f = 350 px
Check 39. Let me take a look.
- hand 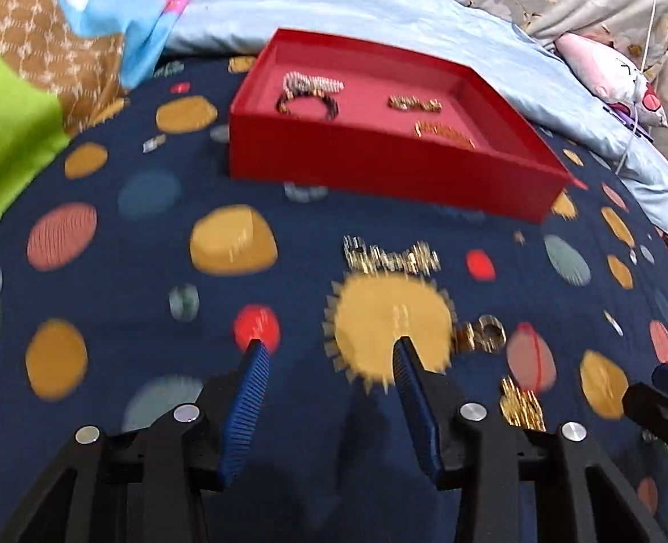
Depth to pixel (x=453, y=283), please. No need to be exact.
19 centimetres
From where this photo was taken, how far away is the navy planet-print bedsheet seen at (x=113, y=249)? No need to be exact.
16 centimetres
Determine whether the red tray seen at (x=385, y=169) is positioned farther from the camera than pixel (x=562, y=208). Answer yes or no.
no
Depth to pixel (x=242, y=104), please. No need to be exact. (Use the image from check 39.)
20 centimetres
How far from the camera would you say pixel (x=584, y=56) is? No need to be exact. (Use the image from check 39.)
74 centimetres
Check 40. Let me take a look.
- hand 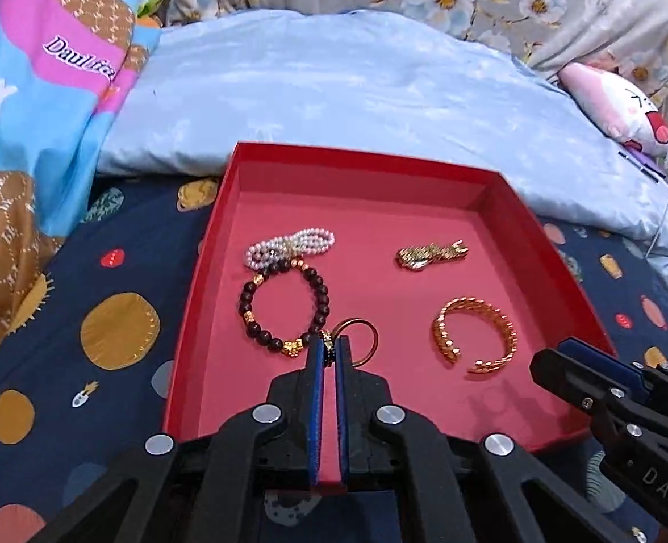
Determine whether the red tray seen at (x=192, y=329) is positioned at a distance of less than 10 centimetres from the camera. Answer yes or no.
no
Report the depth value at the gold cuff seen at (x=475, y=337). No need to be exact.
22 centimetres
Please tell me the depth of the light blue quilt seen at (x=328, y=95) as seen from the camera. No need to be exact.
39 centimetres
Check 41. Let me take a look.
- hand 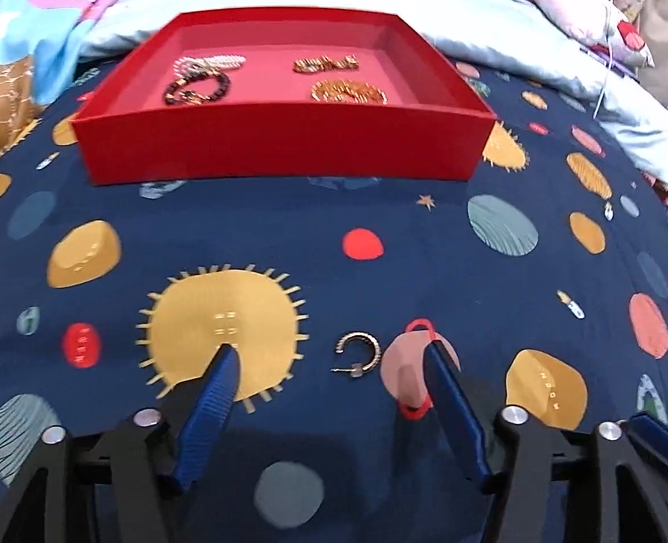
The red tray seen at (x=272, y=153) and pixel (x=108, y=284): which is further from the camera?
the red tray seen at (x=272, y=153)
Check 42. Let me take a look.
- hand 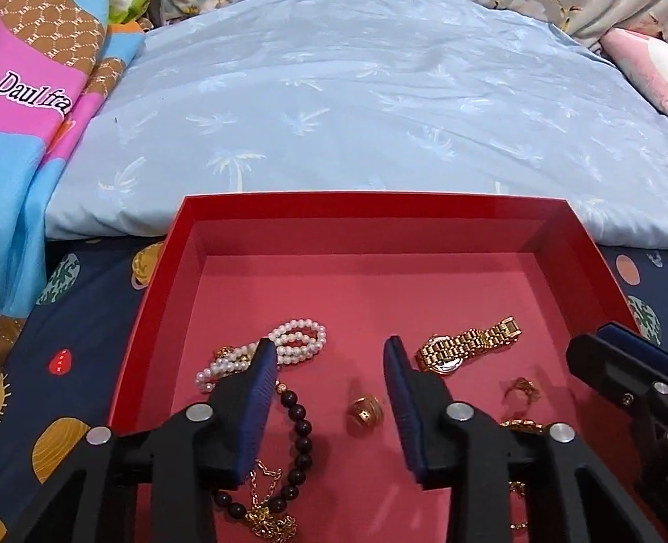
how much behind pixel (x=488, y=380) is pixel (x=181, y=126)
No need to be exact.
9 centimetres
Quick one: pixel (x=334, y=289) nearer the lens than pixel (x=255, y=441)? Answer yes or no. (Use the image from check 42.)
no
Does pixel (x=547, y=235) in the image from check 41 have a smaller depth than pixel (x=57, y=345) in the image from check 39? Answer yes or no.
no
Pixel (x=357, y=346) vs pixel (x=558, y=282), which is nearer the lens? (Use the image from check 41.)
pixel (x=357, y=346)
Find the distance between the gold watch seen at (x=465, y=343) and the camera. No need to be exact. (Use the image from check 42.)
17 centimetres
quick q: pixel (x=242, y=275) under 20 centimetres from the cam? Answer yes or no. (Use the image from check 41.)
yes
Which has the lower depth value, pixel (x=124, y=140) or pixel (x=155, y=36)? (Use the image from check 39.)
pixel (x=124, y=140)
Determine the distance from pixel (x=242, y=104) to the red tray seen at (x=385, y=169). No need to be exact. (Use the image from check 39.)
10 centimetres
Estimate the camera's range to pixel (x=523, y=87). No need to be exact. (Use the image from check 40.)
77 centimetres
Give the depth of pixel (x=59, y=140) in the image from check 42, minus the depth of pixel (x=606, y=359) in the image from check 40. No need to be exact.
10 centimetres
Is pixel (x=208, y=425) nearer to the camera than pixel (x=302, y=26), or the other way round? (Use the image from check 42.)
pixel (x=208, y=425)
